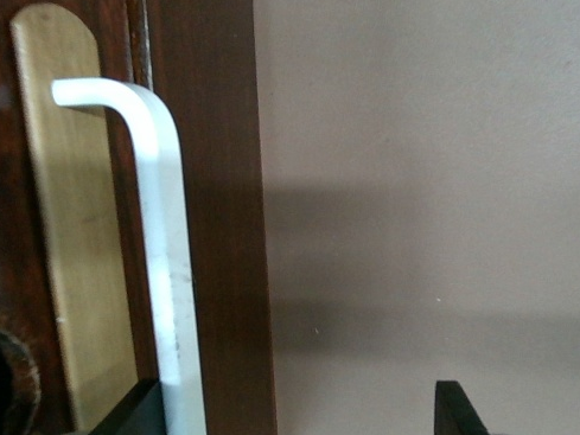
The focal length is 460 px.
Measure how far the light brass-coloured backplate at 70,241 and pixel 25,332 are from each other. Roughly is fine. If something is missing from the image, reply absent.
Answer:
about 1in
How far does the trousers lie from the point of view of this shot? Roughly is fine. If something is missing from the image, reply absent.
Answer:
absent
